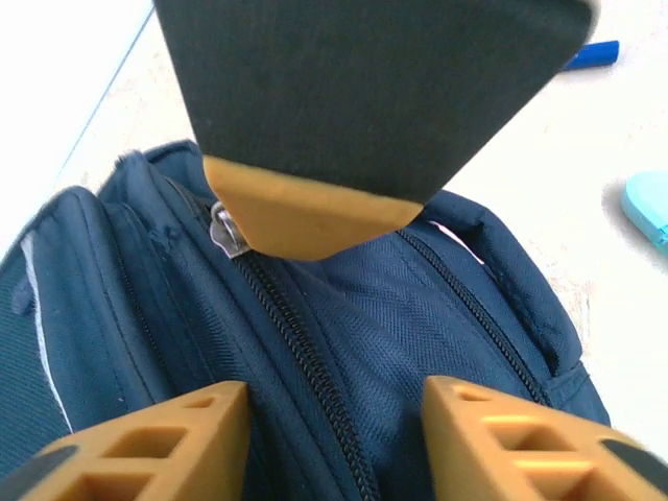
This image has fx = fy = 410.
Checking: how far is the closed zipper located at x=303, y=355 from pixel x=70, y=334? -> Roughly 9.3 centimetres.
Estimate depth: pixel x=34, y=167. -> Roughly 48.3 centimetres.
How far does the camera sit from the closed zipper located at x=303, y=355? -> Roughly 10.0 centimetres.
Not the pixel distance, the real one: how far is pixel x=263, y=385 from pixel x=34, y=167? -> Roughly 52.8 centimetres.
